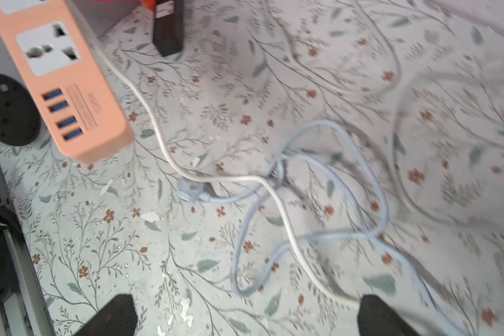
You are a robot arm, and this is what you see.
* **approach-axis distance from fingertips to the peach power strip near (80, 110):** 0.118 m
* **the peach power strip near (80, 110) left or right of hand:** left
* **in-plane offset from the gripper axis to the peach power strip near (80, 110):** 0.120 m left, 0.036 m up
